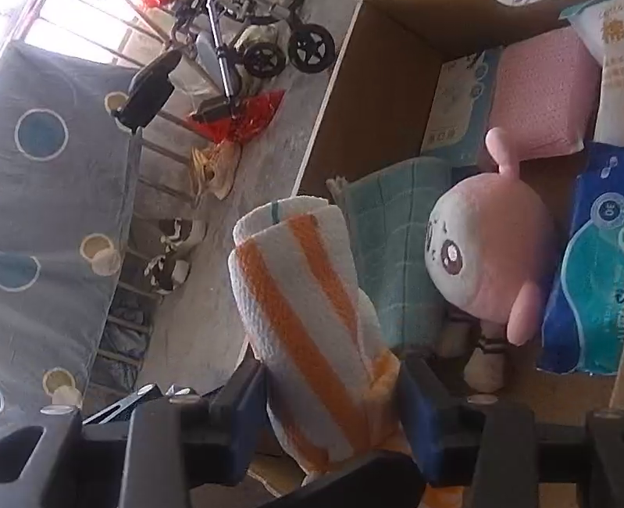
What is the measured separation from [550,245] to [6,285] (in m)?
2.28

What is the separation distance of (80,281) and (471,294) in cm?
221.2

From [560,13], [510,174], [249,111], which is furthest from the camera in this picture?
[249,111]

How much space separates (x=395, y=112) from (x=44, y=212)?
2.08m

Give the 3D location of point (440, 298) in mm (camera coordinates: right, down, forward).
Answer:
(83, 29, 373)

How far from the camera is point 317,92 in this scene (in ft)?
6.31

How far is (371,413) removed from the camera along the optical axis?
0.430ft

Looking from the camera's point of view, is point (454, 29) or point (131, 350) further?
point (131, 350)

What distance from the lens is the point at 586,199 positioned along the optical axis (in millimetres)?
293

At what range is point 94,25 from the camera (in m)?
2.32

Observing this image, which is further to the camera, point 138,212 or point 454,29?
point 138,212

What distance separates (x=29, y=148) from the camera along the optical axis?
215.7 centimetres

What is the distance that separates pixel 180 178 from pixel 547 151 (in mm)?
2244

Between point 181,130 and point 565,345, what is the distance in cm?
231.6

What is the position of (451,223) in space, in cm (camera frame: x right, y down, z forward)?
(8.1, -1.8, 33.5)

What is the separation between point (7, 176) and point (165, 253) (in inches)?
28.98

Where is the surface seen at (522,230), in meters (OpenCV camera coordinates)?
(0.117, -0.013, 0.311)

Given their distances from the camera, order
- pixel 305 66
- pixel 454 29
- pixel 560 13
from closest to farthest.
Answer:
pixel 560 13 < pixel 454 29 < pixel 305 66

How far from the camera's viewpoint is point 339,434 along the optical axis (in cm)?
13.2

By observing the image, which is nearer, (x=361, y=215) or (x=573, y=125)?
(x=573, y=125)

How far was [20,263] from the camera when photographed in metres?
2.16

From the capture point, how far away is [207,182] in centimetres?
231.5

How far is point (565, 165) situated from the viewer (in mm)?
370
